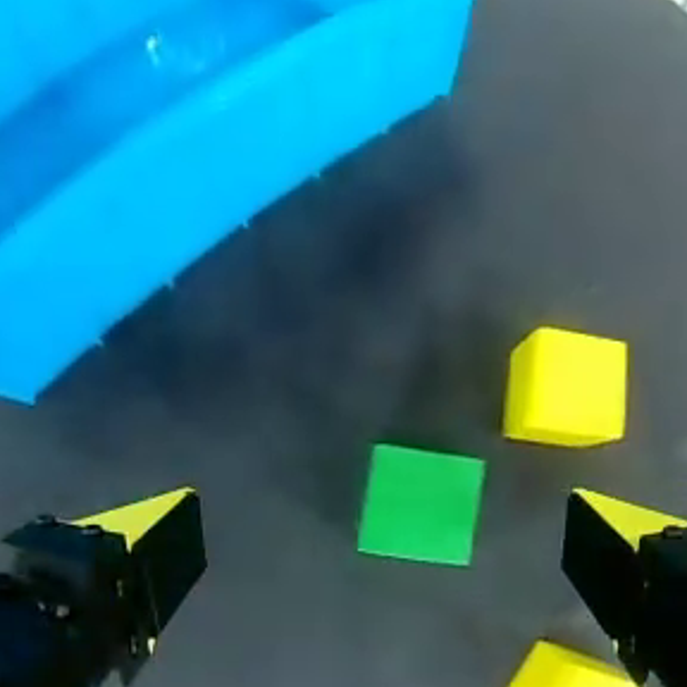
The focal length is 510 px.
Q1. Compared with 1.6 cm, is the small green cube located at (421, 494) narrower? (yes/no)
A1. no

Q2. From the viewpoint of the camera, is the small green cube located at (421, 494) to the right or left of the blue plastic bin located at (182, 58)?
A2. right

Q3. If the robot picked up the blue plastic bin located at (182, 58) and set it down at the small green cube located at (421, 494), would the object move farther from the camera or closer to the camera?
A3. closer

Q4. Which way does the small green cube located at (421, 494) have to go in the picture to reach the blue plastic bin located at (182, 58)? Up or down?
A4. up

